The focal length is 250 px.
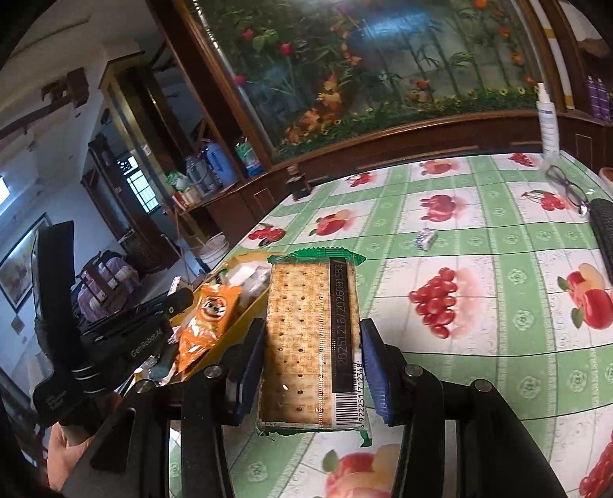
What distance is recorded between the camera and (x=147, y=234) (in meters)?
3.26

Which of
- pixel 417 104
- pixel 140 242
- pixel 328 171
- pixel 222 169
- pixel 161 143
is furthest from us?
pixel 140 242

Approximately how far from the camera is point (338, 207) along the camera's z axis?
0.52 meters

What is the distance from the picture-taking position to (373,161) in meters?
1.21

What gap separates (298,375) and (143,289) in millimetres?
4050

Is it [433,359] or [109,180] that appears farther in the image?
[109,180]

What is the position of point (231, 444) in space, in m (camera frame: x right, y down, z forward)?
(-0.078, 0.195, 0.181)

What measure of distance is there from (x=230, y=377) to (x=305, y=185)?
0.64 m

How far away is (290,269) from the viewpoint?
0.13 meters

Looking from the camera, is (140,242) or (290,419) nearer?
(290,419)

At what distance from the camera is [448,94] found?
2.883 feet

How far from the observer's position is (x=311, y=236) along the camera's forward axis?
464 mm

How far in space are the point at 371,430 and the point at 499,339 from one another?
13.6cm

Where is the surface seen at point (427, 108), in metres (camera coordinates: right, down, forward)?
(0.590, -0.707, 0.964)

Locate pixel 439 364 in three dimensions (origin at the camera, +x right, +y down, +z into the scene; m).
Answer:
(0.114, 0.097, 0.170)

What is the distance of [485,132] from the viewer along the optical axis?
2.747ft

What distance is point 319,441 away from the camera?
0.522 feet

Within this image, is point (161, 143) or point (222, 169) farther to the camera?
point (161, 143)

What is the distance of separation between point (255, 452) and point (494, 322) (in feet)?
0.83

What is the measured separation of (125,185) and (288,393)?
412.1cm

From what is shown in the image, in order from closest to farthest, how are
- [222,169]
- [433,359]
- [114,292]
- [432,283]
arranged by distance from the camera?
[433,359], [432,283], [222,169], [114,292]

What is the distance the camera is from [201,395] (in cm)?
6.2

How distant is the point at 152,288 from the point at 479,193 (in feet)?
12.50
